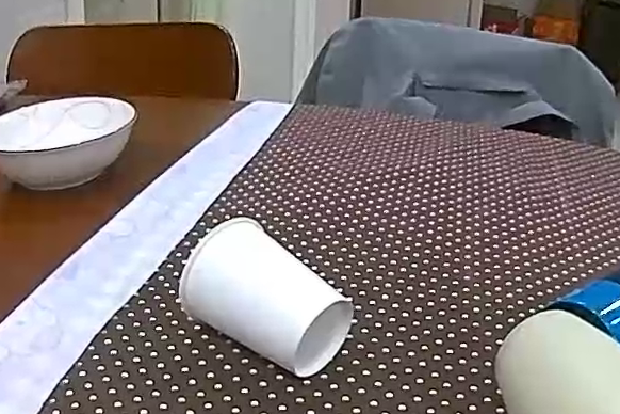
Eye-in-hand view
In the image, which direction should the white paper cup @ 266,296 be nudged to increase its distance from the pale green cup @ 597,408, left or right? Left.
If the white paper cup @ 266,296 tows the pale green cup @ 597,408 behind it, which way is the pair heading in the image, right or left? Left.
